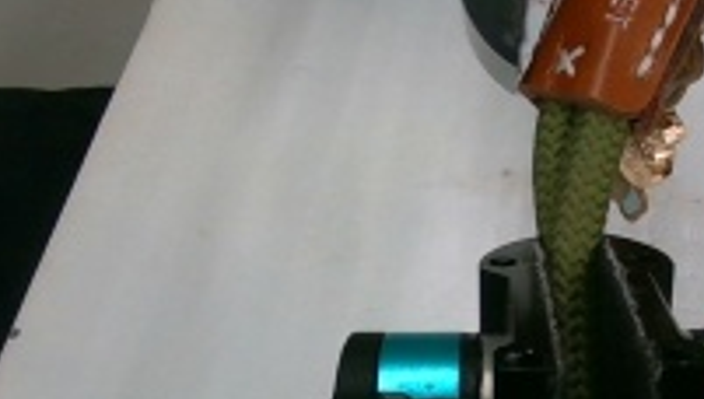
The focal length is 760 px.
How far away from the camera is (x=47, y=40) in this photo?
1.19 m

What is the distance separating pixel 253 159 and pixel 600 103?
0.20 m

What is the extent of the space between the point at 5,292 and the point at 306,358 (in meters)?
0.21

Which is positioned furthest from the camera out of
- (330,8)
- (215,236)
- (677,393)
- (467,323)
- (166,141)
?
(330,8)

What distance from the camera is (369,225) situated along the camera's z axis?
25.7 cm

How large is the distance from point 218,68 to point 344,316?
0.11 metres

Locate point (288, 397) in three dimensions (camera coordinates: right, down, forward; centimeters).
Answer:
(-1.8, 5.8, 22.5)

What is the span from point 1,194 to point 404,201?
24.8 cm

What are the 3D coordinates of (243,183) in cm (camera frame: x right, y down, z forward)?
(-3.5, -0.5, 26.8)

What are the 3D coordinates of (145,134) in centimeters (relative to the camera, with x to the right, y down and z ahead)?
(-6.9, -2.1, 28.0)

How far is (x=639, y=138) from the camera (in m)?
0.09

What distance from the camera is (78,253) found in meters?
0.25

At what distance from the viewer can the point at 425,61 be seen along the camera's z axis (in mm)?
298

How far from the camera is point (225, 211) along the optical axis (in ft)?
0.86

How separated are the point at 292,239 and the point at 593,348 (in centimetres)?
17.6

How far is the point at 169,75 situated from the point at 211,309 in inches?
3.83

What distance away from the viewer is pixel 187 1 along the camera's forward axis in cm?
31.6

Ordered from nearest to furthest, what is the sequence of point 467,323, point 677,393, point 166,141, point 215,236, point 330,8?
point 677,393
point 467,323
point 215,236
point 166,141
point 330,8

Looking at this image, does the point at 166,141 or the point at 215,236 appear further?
the point at 166,141

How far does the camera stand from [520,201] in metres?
0.26

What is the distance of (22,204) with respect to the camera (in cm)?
41.8

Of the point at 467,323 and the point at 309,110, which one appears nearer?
the point at 467,323

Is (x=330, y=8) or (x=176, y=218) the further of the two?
(x=330, y=8)
